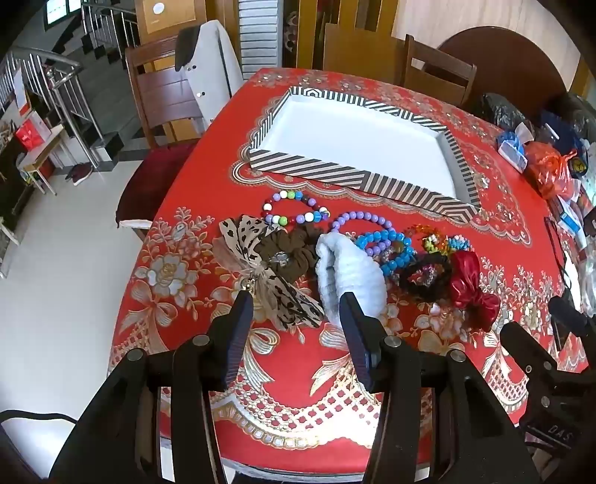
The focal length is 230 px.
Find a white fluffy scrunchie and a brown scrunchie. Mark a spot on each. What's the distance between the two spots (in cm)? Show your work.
White fluffy scrunchie: at (344, 267), depth: about 18.2 cm
Brown scrunchie: at (290, 254), depth: about 21.8 cm
Gap in the image plane: about 4.5 cm
Depth gap = 21.8 - 18.2 = 3.6 cm
Straight-line distance = sqrt(gap in the image plane^2 + depth gap^2) = sqrt(4.5^2 + 3.6^2) = 5.8 cm
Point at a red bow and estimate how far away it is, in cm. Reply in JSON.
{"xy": [468, 296], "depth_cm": 19.7}
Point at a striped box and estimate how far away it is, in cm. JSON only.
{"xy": [294, 165], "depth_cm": 27.0}
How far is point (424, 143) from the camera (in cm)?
35.8
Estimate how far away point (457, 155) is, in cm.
31.4
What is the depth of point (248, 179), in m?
0.286
